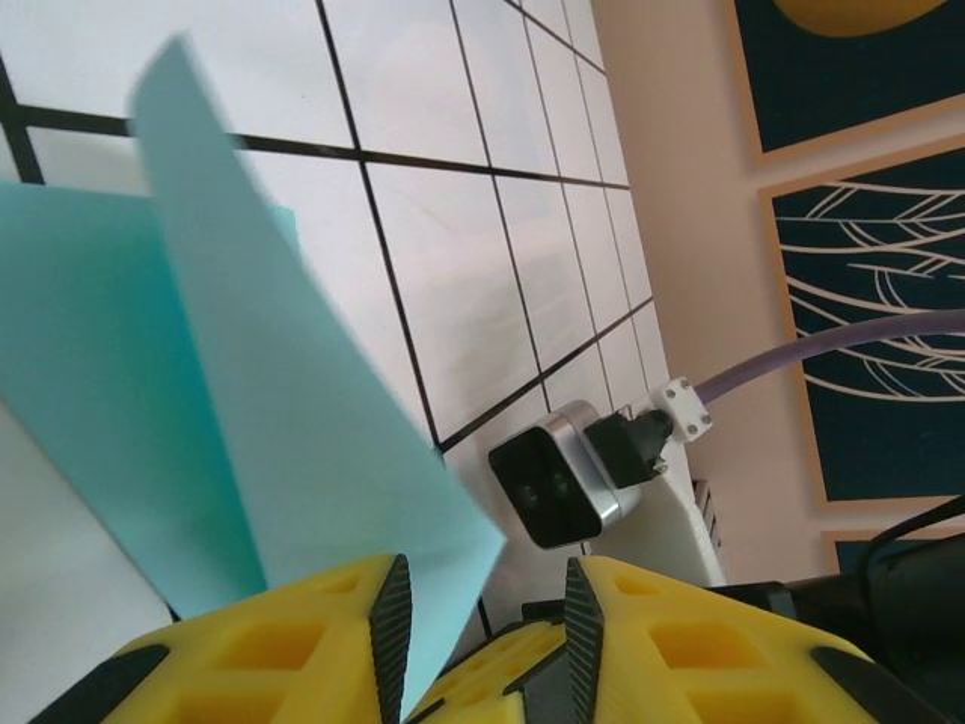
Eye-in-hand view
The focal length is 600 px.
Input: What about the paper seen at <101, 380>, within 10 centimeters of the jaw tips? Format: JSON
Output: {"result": true}
